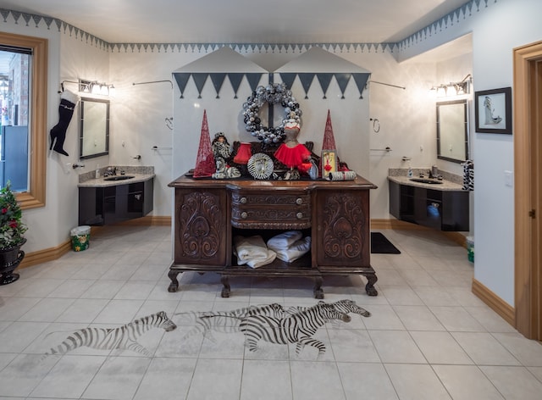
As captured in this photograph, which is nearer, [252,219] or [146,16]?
[252,219]

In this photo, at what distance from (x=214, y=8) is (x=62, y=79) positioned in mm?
2018

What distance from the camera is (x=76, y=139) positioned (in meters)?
4.57

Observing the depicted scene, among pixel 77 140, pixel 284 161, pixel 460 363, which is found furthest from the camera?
pixel 77 140

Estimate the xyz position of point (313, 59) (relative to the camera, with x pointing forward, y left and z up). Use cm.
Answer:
(384, -47, 154)

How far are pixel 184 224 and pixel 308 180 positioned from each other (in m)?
1.24

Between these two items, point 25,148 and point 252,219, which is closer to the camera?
point 252,219

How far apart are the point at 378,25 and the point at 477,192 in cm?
254

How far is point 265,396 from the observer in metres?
1.95

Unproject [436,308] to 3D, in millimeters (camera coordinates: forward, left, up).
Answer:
(3006, -1426, -930)

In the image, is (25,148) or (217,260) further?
(25,148)

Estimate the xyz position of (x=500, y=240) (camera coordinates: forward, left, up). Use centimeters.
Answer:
(282, -186, -32)

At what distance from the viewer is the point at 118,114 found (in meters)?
5.45

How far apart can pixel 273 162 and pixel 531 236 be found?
2.31 meters

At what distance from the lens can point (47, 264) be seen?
13.1 feet

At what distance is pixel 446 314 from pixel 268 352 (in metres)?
1.56

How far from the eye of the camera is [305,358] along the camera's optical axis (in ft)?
7.55

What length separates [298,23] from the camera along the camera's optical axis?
429 centimetres

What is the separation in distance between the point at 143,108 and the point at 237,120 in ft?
7.64

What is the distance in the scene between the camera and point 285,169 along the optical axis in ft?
12.1

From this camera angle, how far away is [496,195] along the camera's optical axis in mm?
2854

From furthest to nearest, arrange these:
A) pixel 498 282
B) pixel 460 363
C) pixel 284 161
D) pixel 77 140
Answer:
pixel 77 140, pixel 284 161, pixel 498 282, pixel 460 363

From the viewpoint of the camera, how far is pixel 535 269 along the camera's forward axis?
8.24ft
